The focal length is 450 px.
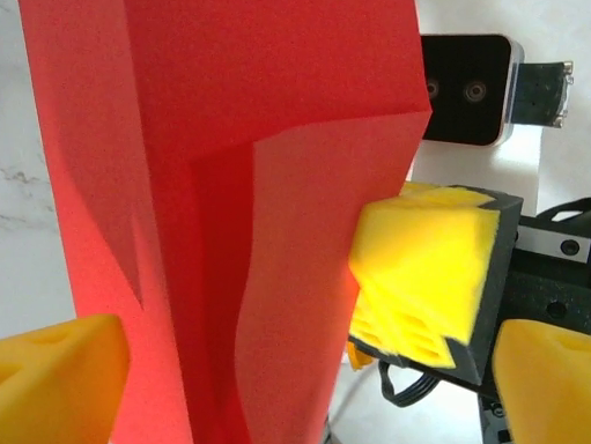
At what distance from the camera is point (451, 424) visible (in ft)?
2.261

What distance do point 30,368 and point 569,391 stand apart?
8.2 centimetres

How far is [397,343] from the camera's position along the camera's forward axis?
13.5 cm

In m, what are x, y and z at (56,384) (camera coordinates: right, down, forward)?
(-0.037, 0.025, 0.071)

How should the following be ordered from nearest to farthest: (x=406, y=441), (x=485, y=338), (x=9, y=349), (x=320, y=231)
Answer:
(x=9, y=349) → (x=320, y=231) → (x=485, y=338) → (x=406, y=441)

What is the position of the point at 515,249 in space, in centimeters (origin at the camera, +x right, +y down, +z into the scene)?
(8.3, 1.0, 16.9)

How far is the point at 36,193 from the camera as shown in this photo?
27.9 centimetres

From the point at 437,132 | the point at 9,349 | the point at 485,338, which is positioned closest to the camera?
the point at 9,349

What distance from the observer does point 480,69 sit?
0.548ft

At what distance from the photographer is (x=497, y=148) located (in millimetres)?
176

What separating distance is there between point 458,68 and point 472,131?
0.025m

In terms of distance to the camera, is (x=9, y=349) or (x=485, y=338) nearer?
(x=9, y=349)

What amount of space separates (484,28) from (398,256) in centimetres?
65.3

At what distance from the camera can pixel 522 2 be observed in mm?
615

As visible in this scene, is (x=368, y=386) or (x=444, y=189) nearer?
(x=444, y=189)

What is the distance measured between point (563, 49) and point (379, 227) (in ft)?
2.146

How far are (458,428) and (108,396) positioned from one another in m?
0.715

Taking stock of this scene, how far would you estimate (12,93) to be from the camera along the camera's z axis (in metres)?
0.269

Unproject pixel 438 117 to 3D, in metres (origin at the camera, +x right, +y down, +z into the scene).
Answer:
(0.058, -0.042, 0.178)

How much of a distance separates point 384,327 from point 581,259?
81 millimetres

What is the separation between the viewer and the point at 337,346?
4.51 inches

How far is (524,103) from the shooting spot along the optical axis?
0.165m

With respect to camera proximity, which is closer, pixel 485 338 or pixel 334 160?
pixel 334 160
